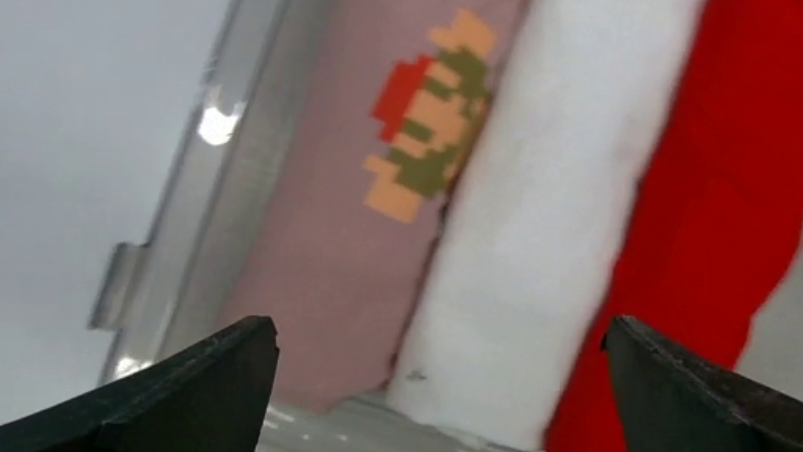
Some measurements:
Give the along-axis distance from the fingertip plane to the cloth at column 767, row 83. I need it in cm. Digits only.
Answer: 16.8
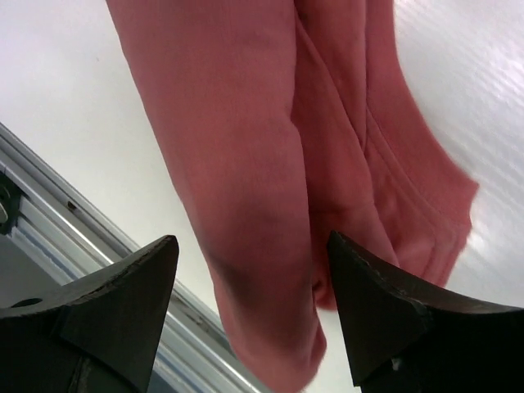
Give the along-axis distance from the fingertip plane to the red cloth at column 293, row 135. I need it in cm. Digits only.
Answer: 1.8
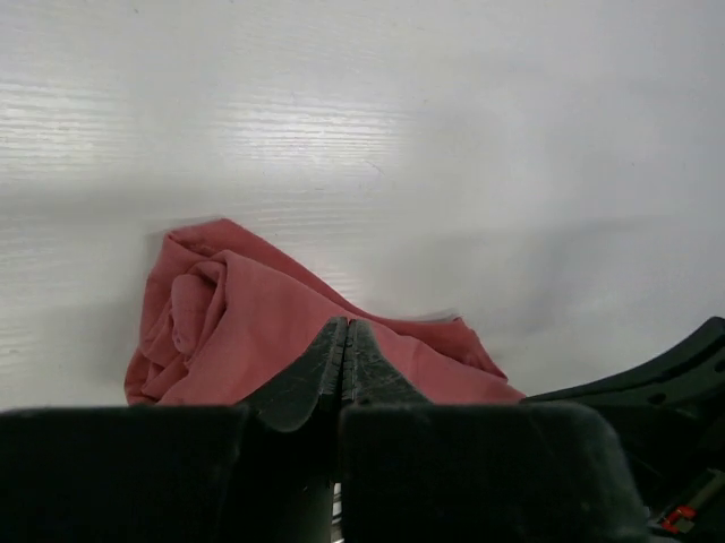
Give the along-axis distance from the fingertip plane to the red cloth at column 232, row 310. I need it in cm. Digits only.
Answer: 4.2
